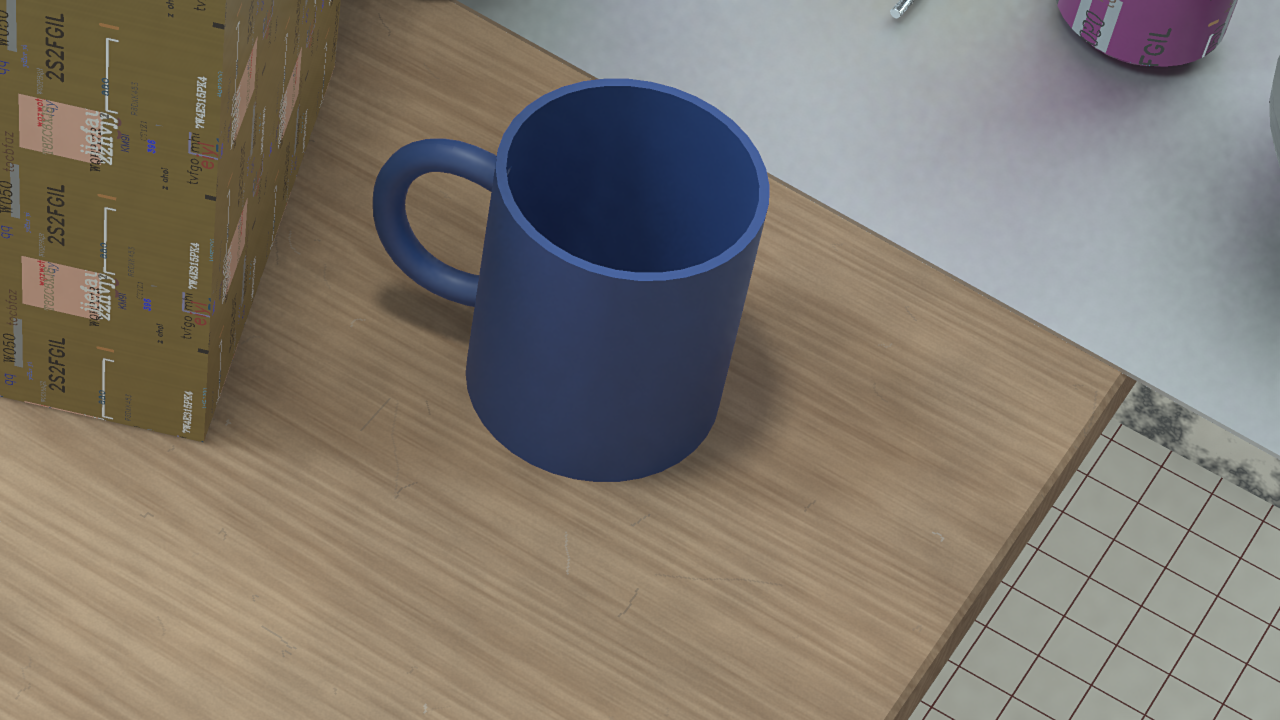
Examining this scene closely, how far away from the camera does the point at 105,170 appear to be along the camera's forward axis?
85.5cm

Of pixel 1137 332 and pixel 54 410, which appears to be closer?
pixel 54 410

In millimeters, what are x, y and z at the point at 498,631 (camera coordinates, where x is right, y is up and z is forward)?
(-41, -78, 908)

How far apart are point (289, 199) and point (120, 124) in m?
0.17

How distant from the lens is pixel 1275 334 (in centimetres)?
102.2

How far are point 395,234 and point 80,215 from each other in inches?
4.38

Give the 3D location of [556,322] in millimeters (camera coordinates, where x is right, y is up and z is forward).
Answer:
(-24, 11, 899)

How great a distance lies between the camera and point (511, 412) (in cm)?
93.9

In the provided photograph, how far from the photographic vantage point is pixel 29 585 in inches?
35.28

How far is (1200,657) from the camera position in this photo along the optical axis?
6.627 ft

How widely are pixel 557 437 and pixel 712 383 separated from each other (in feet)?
0.16

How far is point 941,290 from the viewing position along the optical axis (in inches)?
40.04

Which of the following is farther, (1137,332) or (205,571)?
(1137,332)

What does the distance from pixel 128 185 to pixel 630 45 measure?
0.840 ft

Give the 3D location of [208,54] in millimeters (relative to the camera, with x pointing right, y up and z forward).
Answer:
(-111, 79, 815)

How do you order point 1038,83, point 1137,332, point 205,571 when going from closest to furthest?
point 205,571, point 1137,332, point 1038,83

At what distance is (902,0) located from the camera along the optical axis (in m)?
1.09

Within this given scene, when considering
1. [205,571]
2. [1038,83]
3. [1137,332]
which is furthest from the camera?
[1038,83]

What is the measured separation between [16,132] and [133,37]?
0.06 m

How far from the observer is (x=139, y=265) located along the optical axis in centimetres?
88.2

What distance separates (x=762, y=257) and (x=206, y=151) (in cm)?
23.3

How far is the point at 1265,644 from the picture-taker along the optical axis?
2034mm

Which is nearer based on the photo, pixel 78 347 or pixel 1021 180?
pixel 78 347
